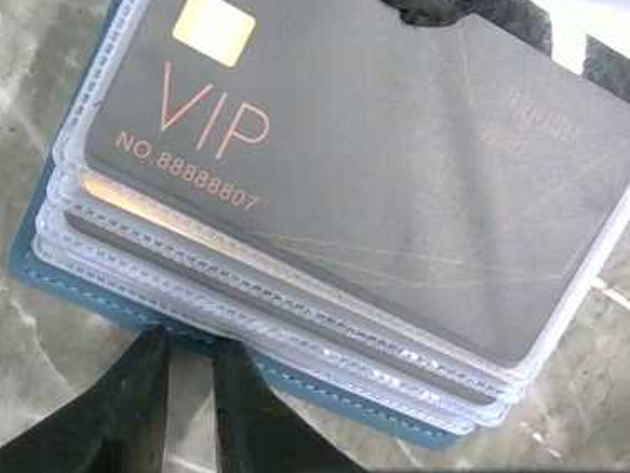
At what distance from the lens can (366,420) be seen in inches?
6.28

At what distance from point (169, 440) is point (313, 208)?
0.067 meters

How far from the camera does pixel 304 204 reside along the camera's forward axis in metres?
0.126

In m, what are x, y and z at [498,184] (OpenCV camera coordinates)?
(0.031, -0.009, 0.130)

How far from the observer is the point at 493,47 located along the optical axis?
0.126 m

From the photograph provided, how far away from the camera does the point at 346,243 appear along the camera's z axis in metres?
0.128

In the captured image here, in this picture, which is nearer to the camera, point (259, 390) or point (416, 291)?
point (259, 390)

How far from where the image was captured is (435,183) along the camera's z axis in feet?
0.420

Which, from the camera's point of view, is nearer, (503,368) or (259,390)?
(259,390)

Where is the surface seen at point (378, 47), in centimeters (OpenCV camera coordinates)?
(1.0, -3.1, 12.2)

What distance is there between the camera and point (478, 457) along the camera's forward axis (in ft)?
0.562

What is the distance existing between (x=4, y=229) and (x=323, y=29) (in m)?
0.072

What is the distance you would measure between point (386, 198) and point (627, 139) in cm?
4.2

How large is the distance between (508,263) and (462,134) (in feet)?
0.082

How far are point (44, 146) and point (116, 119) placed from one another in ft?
0.077

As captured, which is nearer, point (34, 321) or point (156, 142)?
point (156, 142)

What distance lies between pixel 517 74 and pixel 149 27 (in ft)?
0.202

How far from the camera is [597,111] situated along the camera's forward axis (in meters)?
0.130

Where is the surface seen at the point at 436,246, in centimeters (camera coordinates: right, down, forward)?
(2.1, 0.2, 13.1)

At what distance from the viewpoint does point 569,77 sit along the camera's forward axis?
128mm

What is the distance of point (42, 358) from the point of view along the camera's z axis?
5.74 inches
